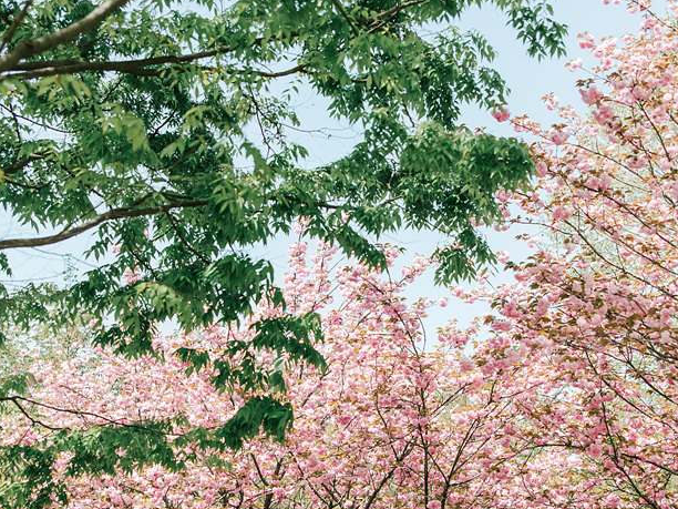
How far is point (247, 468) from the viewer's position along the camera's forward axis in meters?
10.0

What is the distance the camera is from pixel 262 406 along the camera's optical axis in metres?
6.00

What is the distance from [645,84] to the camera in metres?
6.59

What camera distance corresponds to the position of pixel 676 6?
6847 millimetres

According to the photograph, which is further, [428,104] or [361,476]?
[361,476]

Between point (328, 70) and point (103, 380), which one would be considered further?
point (103, 380)

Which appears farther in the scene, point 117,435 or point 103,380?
point 103,380

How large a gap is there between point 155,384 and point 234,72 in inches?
316

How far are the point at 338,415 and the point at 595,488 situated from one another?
3927 mm

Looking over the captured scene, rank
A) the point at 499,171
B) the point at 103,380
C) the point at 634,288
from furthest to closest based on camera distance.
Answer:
1. the point at 103,380
2. the point at 634,288
3. the point at 499,171

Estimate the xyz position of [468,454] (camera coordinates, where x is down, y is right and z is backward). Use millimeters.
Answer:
(2770, 1793, -9661)

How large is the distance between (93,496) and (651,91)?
31.3 ft

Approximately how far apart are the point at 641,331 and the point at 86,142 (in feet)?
16.3

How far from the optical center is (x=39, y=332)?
856 inches

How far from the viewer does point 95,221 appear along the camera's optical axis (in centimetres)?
557

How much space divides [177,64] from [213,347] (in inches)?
248

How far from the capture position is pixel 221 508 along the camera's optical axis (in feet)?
31.3

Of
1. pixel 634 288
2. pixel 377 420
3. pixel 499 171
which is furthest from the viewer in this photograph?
pixel 377 420

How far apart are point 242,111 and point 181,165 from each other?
52.3 inches

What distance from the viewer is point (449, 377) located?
9.14 m

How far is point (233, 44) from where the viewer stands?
17.7ft

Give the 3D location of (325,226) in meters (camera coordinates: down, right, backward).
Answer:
(-0.23, -0.12, -6.03)

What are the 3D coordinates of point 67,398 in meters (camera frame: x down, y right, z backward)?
(2.81, -5.29, -13.70)
